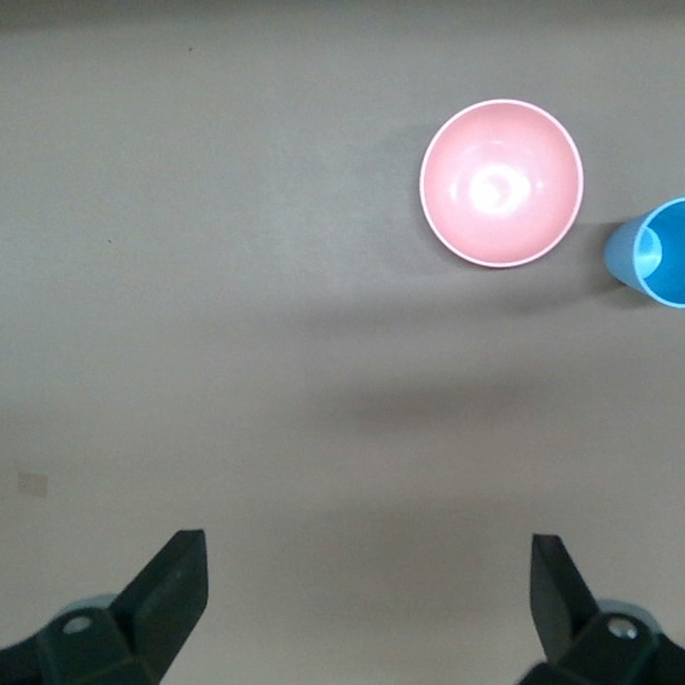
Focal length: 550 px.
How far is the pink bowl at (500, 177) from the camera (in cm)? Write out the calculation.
True size: about 13.4 cm
Opposite edges: (501, 100), (501, 266)
Size in the image = 266 - 100 = 166 px
Distance = focal length * true size / size in the image = 550 * 13.4 / 166 = 44.4 cm
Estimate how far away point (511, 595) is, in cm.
57.5
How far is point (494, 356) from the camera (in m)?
0.53
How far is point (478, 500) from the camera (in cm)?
55.7
